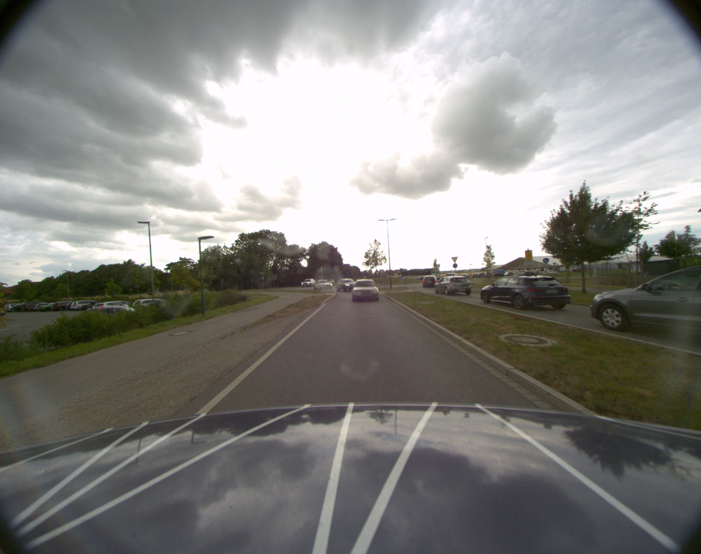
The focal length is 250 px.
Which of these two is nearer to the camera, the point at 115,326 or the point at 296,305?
the point at 115,326

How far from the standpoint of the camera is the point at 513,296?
34.8 ft

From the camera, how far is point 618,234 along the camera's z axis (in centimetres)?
1395

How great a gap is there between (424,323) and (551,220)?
14.6 m

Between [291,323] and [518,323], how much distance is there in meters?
7.87

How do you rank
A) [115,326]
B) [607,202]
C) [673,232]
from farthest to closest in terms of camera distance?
[673,232] → [607,202] → [115,326]

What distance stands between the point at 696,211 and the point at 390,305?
2779cm

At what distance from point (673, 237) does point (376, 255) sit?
46172 mm

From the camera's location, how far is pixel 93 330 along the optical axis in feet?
34.7

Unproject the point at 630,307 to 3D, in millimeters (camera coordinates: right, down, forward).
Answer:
(6509, 660, 5763)

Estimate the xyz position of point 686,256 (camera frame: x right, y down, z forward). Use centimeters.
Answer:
(4351, -296, 3198)

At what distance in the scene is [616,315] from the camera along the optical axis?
6101 mm

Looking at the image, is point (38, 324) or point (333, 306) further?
point (38, 324)

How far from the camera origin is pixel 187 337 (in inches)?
339

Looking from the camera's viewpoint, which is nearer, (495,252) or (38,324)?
(38,324)

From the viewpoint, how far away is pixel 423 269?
57778 millimetres

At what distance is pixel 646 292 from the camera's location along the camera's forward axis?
17.6ft

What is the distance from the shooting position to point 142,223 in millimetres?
20475

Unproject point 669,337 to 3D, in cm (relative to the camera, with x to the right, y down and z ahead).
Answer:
(672, 123, 522)

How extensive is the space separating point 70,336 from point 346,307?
39.3ft

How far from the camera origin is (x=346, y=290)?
2852 centimetres

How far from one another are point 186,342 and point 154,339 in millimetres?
1804

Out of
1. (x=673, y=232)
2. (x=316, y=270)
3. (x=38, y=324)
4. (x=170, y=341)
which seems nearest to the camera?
(x=170, y=341)
